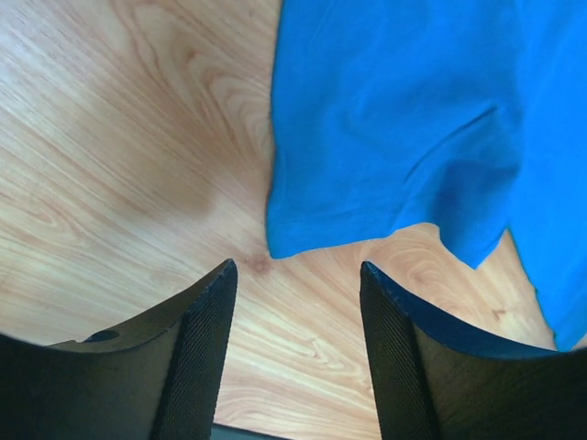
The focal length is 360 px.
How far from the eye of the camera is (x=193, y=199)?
0.529 ft

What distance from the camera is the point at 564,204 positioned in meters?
0.287

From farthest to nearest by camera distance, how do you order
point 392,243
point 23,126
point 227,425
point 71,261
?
point 227,425 > point 392,243 > point 71,261 > point 23,126

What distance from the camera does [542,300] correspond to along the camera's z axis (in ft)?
1.185

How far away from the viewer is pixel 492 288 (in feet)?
1.021

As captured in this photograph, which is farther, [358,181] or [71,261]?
[358,181]

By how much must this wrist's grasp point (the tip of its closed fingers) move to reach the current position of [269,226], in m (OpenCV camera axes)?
(-0.014, -0.018, 0.034)

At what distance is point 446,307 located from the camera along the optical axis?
0.294 metres

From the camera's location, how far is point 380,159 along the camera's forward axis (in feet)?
0.622

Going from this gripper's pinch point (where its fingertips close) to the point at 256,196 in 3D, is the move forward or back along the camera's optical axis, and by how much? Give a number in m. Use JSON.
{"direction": "forward", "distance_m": 0.024}

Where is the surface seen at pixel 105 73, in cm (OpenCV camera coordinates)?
(-6.8, -5.2, 12.5)

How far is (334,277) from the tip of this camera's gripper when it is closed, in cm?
7.8

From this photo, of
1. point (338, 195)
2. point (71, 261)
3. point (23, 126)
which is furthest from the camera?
point (338, 195)

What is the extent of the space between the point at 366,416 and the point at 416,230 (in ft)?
0.676

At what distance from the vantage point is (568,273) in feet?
1.169

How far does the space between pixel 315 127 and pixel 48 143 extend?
4.18 inches

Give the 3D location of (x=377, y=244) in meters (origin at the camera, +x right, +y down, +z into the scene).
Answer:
(0.049, 0.014, 0.225)

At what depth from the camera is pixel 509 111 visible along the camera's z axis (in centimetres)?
19.3

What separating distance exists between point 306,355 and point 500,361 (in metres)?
0.220

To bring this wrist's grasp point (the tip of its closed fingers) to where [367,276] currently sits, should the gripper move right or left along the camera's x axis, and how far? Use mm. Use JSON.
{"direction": "right", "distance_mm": 26}

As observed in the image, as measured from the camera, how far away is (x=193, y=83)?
13.8 centimetres

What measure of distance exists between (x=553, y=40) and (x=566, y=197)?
13.8 cm

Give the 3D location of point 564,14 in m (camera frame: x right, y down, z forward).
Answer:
(0.143, -0.113, 0.191)

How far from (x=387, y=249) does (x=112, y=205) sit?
0.160 m

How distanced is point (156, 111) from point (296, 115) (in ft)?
0.192

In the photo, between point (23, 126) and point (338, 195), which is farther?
point (338, 195)

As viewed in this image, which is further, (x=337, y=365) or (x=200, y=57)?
(x=337, y=365)
